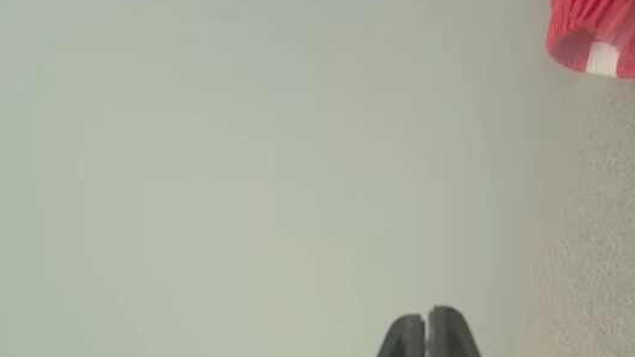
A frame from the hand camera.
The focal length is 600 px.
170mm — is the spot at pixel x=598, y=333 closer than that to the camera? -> Nope
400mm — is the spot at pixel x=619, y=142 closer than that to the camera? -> Yep
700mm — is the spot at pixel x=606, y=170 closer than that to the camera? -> Yep
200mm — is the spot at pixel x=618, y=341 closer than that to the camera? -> Nope
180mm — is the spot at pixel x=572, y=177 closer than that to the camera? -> Nope
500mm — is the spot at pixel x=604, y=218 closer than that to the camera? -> Yep
